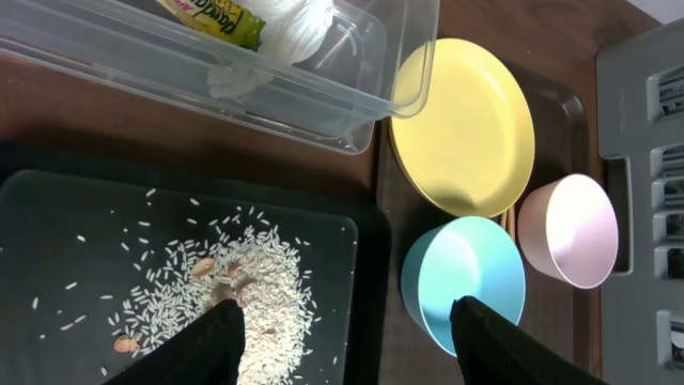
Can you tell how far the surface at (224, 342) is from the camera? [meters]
~0.082 m.

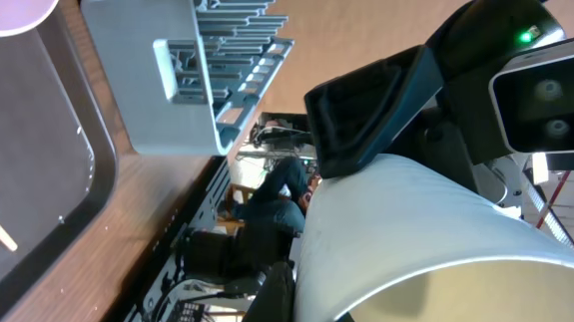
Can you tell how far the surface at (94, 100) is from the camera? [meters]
~0.291 m.

